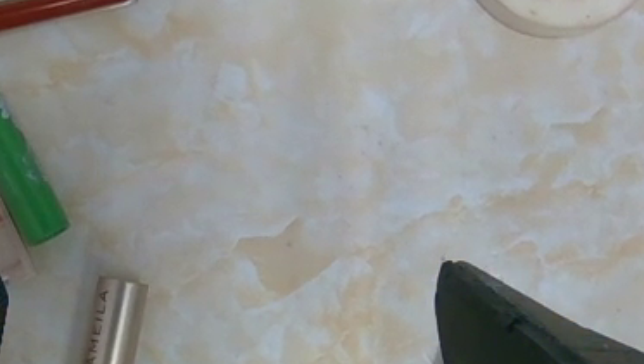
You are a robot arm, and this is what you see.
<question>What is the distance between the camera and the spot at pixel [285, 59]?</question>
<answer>33.0 centimetres</answer>
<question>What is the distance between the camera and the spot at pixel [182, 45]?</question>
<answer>32.2 centimetres</answer>
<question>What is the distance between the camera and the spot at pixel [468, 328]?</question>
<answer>13.3 centimetres</answer>
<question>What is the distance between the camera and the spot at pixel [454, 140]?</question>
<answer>34.0 centimetres</answer>
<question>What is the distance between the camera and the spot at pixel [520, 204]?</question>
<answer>34.3 centimetres</answer>
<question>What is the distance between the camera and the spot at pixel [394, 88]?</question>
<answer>33.8 centimetres</answer>
